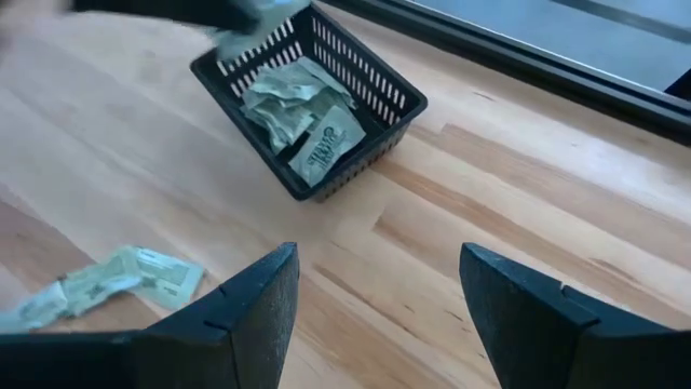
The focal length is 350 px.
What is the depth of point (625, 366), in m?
0.050
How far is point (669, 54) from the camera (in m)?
1.160
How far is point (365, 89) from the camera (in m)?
0.287
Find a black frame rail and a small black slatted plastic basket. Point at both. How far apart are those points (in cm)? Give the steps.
Black frame rail: pixel (655, 111), depth ≈ 26.2 cm
Small black slatted plastic basket: pixel (310, 36), depth ≈ 31.3 cm
Difference in the image plane ≈ 27.8 cm
Depth difference = 31.3 − 26.2 = 5.1 cm
Distance = √(difference in the image plane² + depth difference²) = √(27.8² + 5.1²) = 28.3 cm
